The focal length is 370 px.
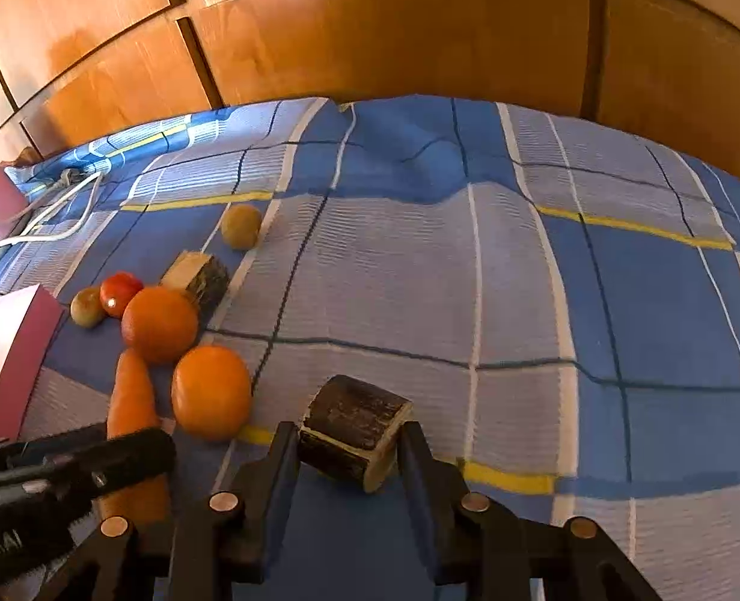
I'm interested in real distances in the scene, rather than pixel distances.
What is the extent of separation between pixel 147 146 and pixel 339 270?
0.36m

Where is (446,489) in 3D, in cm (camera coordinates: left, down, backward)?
(-1.9, 4.6, -8.1)

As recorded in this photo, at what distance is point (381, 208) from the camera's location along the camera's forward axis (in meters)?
0.22

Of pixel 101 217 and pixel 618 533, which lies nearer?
pixel 618 533

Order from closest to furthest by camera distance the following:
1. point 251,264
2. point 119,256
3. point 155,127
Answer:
point 251,264
point 119,256
point 155,127

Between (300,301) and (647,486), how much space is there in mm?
180

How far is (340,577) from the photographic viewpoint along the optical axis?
0.326ft

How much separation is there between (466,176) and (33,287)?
0.988ft

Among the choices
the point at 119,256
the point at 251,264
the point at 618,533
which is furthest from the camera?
the point at 119,256

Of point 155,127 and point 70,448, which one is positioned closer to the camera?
point 70,448

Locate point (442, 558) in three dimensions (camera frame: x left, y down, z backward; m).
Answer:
(-0.016, 0.052, -0.061)

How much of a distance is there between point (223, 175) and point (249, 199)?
44 mm

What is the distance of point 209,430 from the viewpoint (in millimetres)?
126

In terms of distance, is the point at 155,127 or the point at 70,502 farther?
the point at 155,127

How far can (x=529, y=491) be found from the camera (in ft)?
0.35

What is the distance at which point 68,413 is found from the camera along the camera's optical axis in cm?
15.1

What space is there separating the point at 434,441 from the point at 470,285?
77mm

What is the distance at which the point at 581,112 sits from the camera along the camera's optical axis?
0.935 ft

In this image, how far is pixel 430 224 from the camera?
0.20 meters

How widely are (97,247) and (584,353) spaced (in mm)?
346

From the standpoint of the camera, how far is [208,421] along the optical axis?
125mm

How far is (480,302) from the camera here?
0.537 feet

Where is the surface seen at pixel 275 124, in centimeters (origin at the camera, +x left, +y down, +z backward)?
(7.9, -15.4, -28.7)
